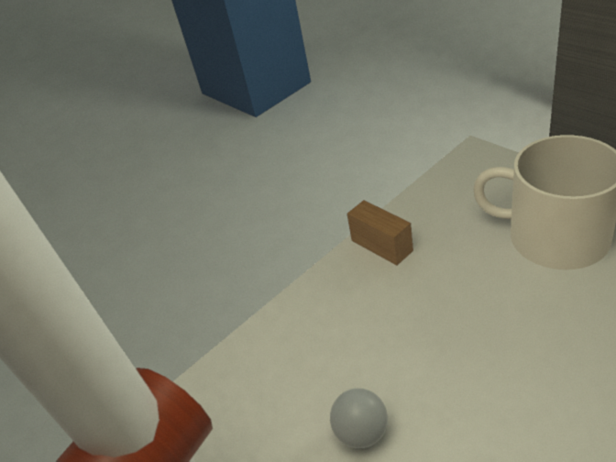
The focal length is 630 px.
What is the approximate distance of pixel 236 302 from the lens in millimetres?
1493

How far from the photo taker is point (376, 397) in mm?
464

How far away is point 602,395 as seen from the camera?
0.471 m

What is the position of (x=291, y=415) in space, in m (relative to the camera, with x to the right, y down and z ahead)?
(-0.013, 0.149, 0.506)

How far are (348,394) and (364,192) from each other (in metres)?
1.274

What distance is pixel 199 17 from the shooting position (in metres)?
1.994

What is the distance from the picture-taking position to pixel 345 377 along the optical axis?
0.524 meters

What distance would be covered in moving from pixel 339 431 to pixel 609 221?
29.5 centimetres

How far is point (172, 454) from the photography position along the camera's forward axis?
1.123 feet

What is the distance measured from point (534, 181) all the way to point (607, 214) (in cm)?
9.0

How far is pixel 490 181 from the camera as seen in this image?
2.216ft

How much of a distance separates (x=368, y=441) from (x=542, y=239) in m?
0.242

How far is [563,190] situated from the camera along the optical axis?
614 millimetres

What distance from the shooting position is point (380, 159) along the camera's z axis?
5.936 feet

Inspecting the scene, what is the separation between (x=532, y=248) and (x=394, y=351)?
16.2 centimetres

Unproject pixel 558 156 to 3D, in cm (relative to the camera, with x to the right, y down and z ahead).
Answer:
(23.8, -7.1, 58.9)

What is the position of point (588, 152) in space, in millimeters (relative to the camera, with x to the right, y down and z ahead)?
(259, -72, 573)
